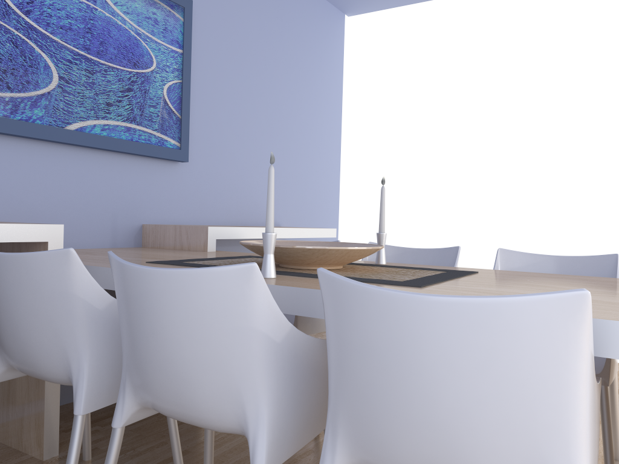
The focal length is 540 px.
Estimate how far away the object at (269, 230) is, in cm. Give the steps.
Edge pixels: (270, 153), (268, 278)
Real span ≈ 34.5 cm
Span in pixels = sqrt((270 - 268)^2 + (278 - 153)^2) = 125 px
Distance from the camera = focal length * real span / span in pixels = 540 * 34.5 / 125 = 149.0 cm
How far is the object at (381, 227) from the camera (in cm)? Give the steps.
Edge pixels: (383, 176), (381, 263)
Real span ≈ 34.5 cm
Span in pixels = sqrt((383 - 381)^2 + (263 - 176)^2) = 87 px
Distance from the camera = focal length * real span / span in pixels = 540 * 34.5 / 87 = 214.1 cm
